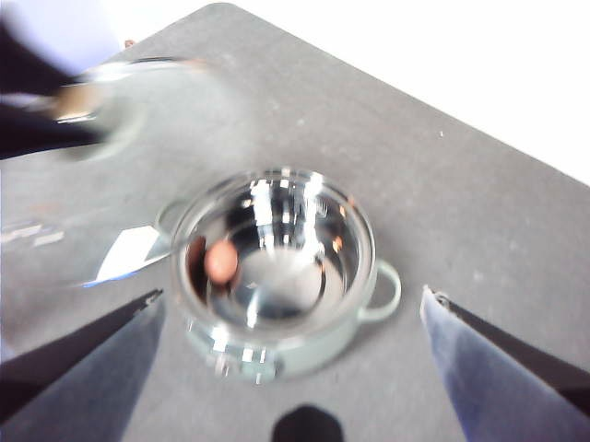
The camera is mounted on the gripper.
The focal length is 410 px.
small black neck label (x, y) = no small black neck label visible
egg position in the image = (220, 261)
